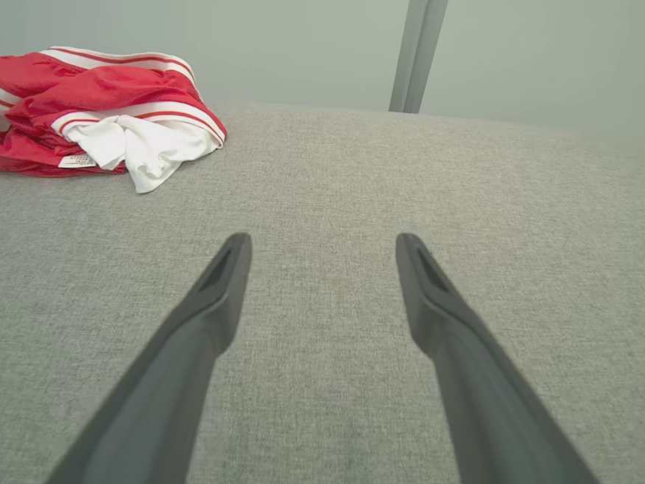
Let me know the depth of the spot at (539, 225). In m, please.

0.270 m

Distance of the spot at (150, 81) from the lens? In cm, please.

31.2 cm

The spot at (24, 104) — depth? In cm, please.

27.5 cm

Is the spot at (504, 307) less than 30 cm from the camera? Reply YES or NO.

YES

